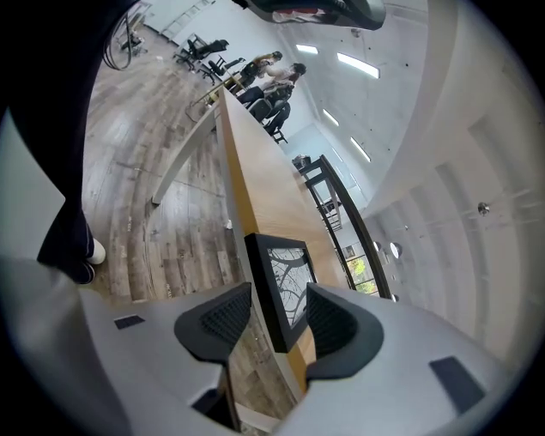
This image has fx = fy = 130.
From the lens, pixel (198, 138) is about 449 mm away.
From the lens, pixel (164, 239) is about 653 mm away.
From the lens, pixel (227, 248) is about 1070 mm away.
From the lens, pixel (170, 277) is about 587 mm away.
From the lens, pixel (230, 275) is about 968 mm away.
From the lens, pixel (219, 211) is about 1184 mm away.
